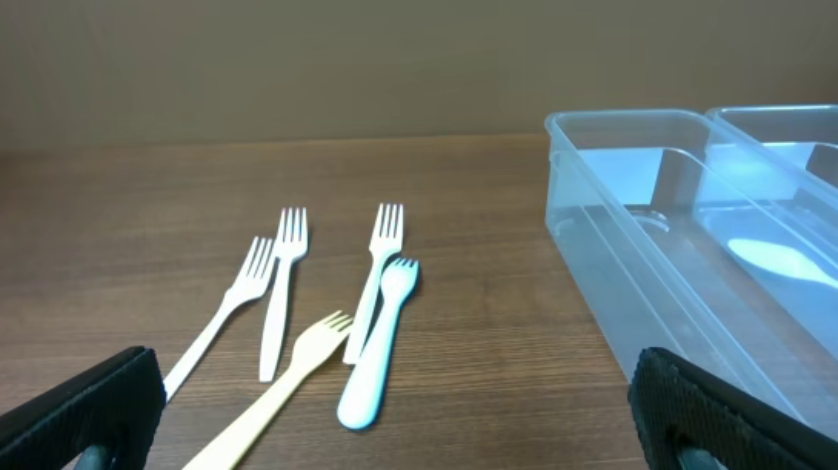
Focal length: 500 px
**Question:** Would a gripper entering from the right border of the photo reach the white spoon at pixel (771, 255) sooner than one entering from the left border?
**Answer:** Yes.

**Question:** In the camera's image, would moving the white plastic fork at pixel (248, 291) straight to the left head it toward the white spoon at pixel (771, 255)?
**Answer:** No.

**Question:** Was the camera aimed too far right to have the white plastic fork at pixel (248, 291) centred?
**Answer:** Yes.

